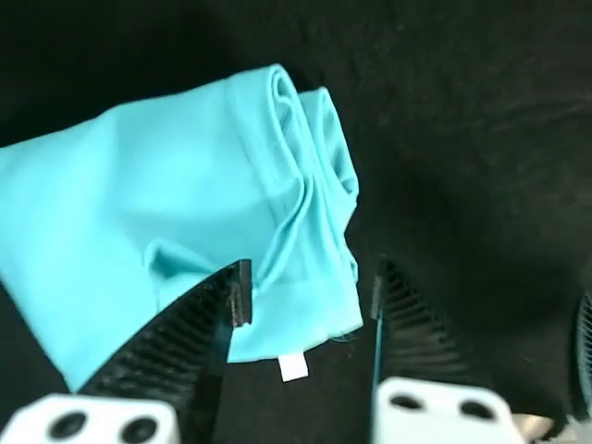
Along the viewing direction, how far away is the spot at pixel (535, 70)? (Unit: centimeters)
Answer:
18.3 cm
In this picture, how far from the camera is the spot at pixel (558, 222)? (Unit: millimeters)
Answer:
206 mm
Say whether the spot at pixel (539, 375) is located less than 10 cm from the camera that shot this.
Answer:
no
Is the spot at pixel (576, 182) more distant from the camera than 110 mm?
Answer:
yes
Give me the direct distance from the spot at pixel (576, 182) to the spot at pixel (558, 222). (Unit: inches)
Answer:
0.8 in
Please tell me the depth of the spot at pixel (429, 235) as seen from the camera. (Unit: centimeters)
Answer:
20.6 cm
